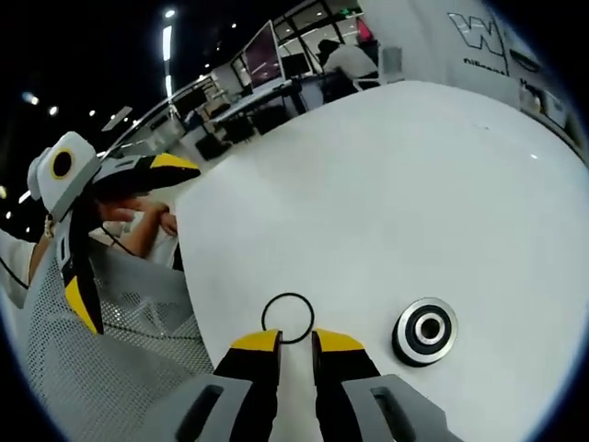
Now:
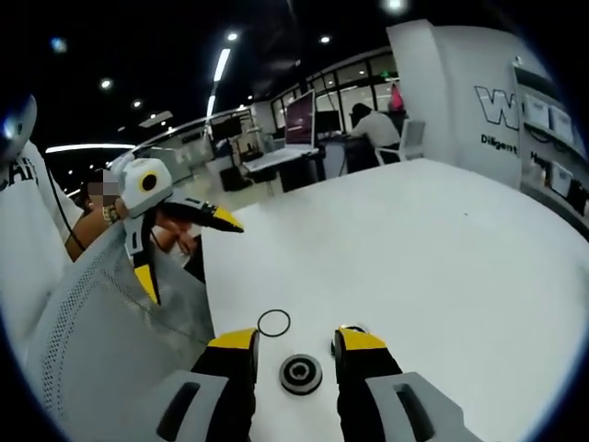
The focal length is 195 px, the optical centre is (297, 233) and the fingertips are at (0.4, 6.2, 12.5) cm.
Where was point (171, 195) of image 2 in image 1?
[99, 171]
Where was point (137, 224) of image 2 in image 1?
[65, 226]
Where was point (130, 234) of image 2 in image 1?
[59, 243]
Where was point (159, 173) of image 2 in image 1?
[73, 148]
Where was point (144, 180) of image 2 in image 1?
[55, 162]
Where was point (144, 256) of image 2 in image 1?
[75, 266]
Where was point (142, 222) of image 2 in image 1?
[70, 221]
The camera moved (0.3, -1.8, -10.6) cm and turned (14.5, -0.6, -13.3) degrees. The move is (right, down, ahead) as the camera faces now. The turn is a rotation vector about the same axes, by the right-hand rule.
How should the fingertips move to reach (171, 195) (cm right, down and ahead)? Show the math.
In image 1: (99, 171)
Lens distortion: too large to triangulate
Estimated depth ~ 23.5 cm
Right of the camera ~ -18.0 cm
Down from the camera ~ -5.5 cm
From the fingertips = (right, down, depth) - fingertips = (-18.0, -5.5, 23.5) - (0.4, 6.2, 12.5) = (-18.4, -11.7, 11.0) cm
Would closing now pinch that exact spot? no
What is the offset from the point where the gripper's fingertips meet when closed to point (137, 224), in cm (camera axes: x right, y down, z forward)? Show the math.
In image 1: (65, 226)
Lens distortion: too large to triangulate
Estimated depth ~ 19.1 cm
Right of the camera ~ -20.7 cm
Down from the camera ~ -1.2 cm
From the fingertips = (right, down, depth) - fingertips = (-20.7, -1.2, 19.1) - (0.4, 6.2, 12.5) = (-21.1, -7.4, 6.6) cm
Would closing now pinch that exact spot? no
